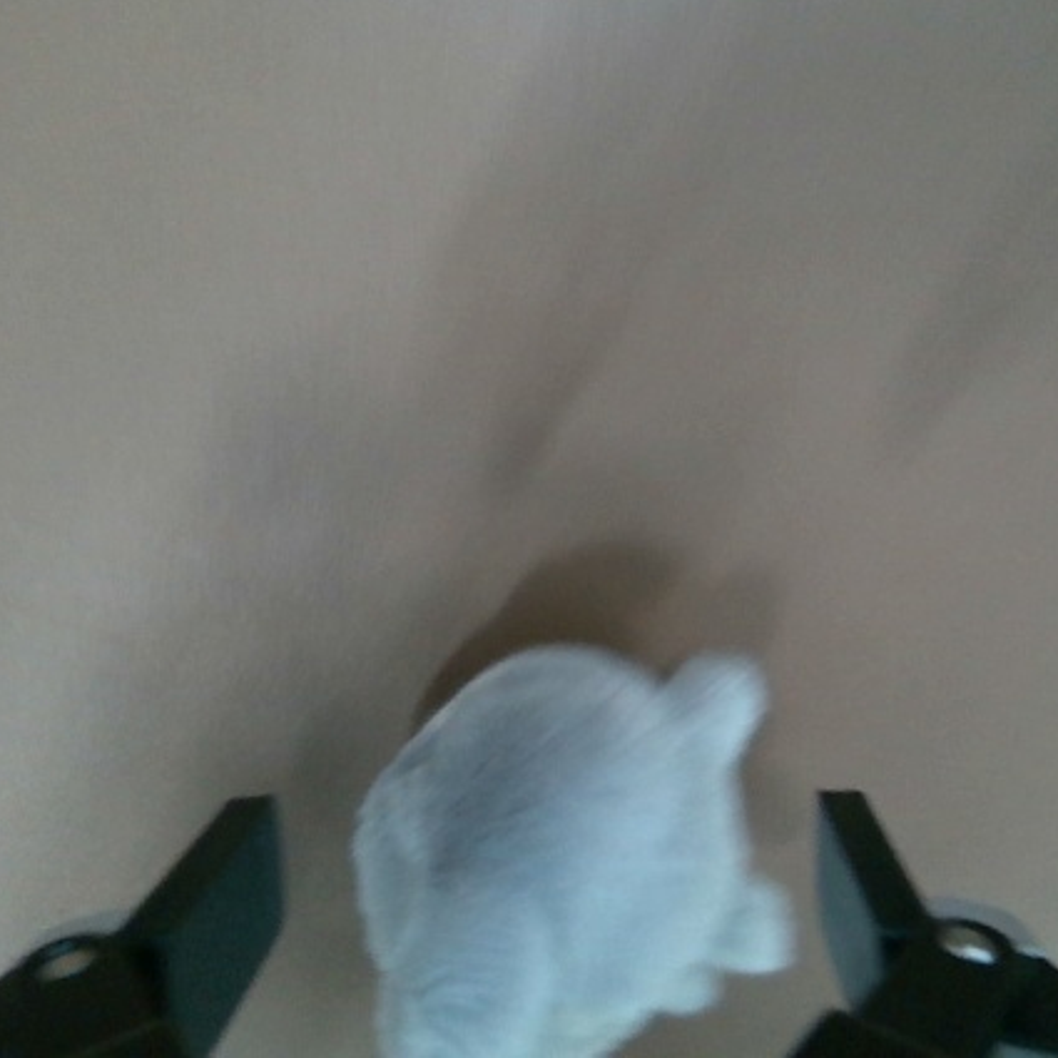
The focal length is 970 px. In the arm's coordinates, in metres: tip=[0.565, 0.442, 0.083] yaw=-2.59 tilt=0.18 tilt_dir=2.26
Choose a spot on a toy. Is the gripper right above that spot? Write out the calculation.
Toy: pixel (561, 847)
Spot straight below the gripper: (551, 785)
Error right in the image ~ 0.001 m
Error up in the image ~ -0.009 m
Image right, in the arm's axes = (cos(yaw), sin(yaw)) = (cos(-2.59), sin(-2.59)) = (-0.852, -0.524)
Image up, in the arm's axes = (-sin(yaw), cos(yaw)) = (0.524, -0.852)
Move = error right * image right + error up * image up = 0.001 * (-0.852, -0.524) + (-0.009) * (0.524, -0.852) = (-0.006, 0.007) m
Target = tip + move = (0.565, 0.442) + (-0.006, 0.007) = (0.559, 0.449) m
Distance to move = sqrt((-0.006)**2 + 0.007**2) = 0.009 m
Lined up (within 0.02 m)? 0.009 < 0.02, so yes
